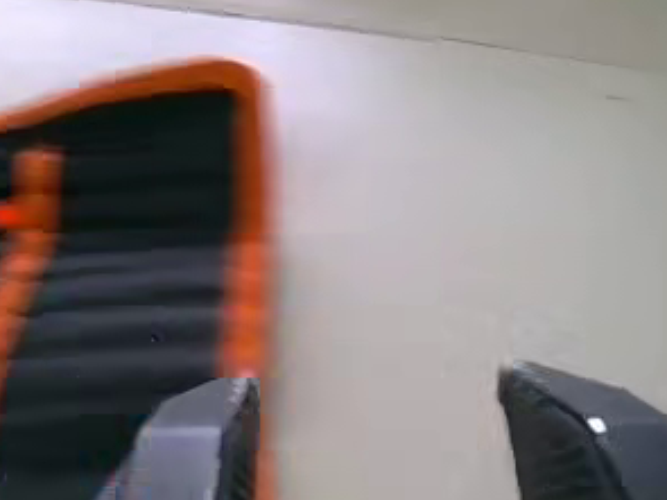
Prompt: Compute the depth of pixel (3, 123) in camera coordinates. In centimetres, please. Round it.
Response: 28 centimeters

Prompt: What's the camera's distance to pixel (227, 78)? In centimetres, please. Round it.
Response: 27 centimeters

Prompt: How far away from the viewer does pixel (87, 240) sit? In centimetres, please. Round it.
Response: 24 centimeters

